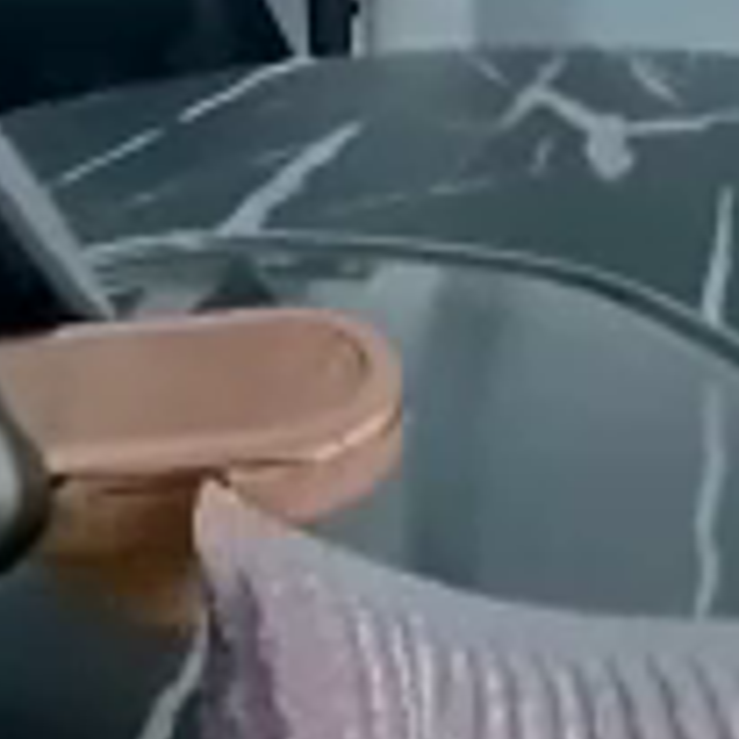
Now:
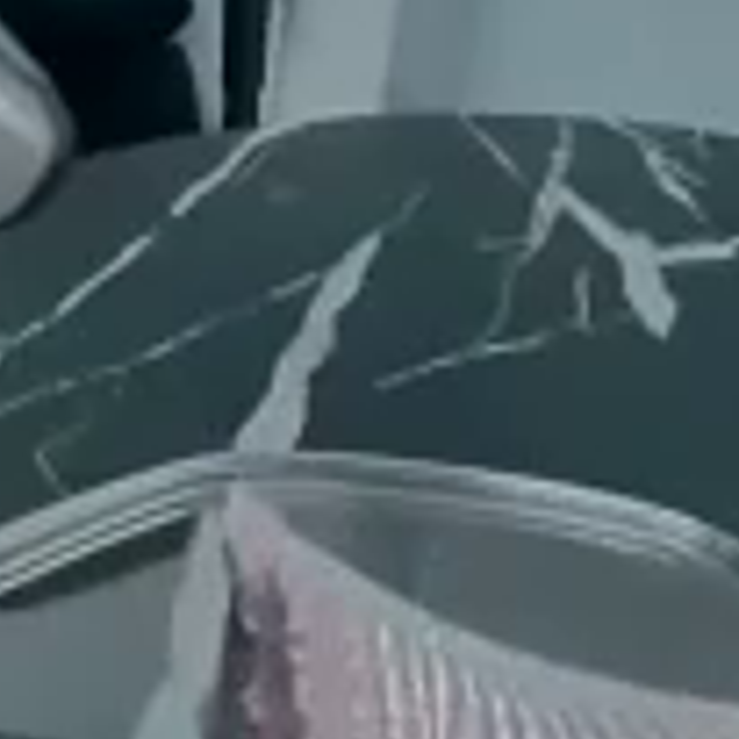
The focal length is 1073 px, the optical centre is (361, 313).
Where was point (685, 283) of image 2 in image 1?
[648, 146]
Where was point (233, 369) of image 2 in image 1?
[204, 205]
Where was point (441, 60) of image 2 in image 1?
hidden
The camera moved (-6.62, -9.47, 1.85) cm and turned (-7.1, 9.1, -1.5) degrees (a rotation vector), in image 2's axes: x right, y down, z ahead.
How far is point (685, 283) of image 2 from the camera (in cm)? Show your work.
Same point in image 1: (648, 146)
Lens distortion: small
Without the rotation = (648, 146) rotated by (7.1, -9.1, 1.5) degrees = (482, 19)
Disparity in y = 19 - 283 = -264 px
Pixels from centre = 19 - 313 = -294 px
Depth = (focal length × move down - pixels from centre × move ahead) / disparity = (1073 × (-9.47) - (-294) × 1.85) / (-264) = (-10161.31 - (-543.9)) / (-264) = -9617.41 / (-264) = 36.4 cm
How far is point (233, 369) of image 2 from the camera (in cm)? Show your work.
Same point in image 1: (204, 205)
Lens distortion: small
Without the rotation = (204, 205) rotated by (7.1, -9.1, 1.5) degrees = (24, 55)
Disparity in y = 55 - 369 = -314 px
Pixels from centre = 55 - 313 = -258 px
Depth = (focal length × move down - pixels from centre × move ahead) / disparity = (1073 × (-9.47) - (-258) × 1.85) / (-314) = (-10161.31 - (-477.3)) / (-314) = -9684.01 / (-314) = 30.8 cm
